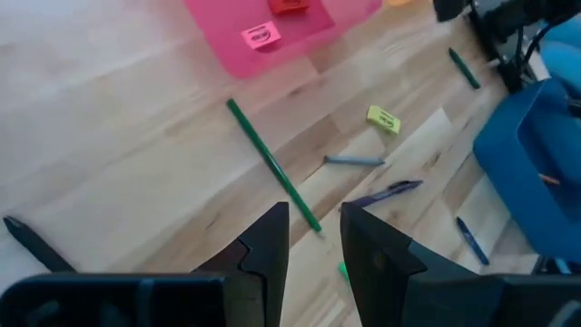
Straight-line distance, the long green stick at (271, 163) to the point at (152, 43): 0.158m.
Measured from the camera, the long green stick at (271, 163) is 0.301m away.
The camera sees the point at (308, 95) at a depth of 0.340m.
Looking through the camera, the point at (427, 19) is about 0.480m away.
